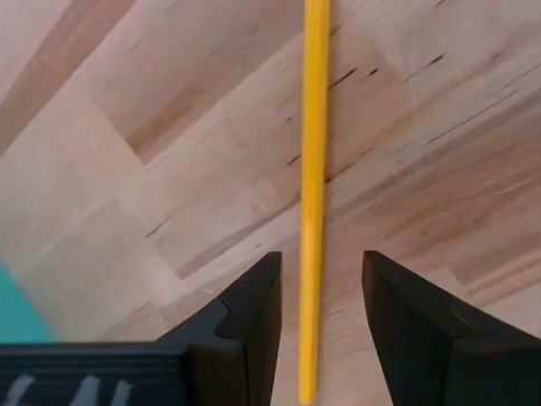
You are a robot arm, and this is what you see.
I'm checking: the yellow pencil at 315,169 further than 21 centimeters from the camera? No
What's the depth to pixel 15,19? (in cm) Approx. 14.7 centimeters
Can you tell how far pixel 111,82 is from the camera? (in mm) Approx. 144 millimeters
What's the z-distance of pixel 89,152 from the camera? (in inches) Approx. 6.2 inches
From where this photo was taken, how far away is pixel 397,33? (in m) Approx. 0.111 meters
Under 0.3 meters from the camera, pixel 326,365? Yes
